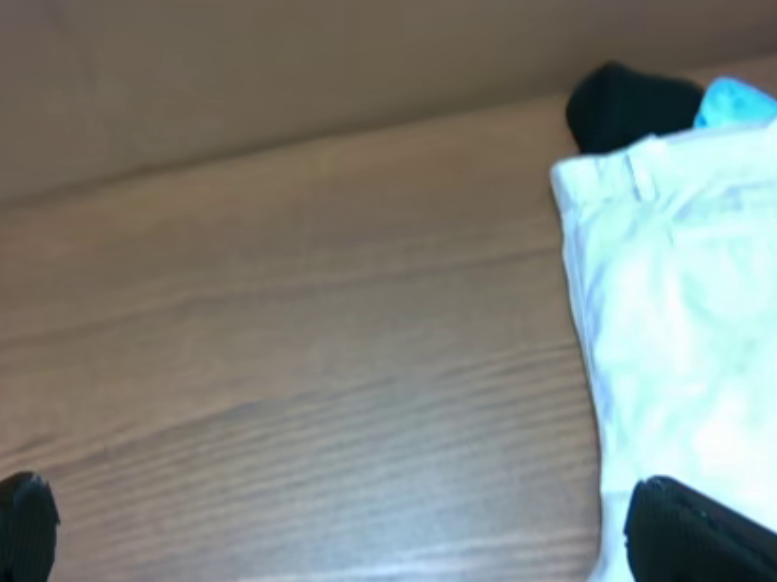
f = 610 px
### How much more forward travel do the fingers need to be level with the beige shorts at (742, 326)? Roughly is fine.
roughly 265 millimetres

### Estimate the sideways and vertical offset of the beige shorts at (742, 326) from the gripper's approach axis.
right: 251 millimetres; down: 112 millimetres

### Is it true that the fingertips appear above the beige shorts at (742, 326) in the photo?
no

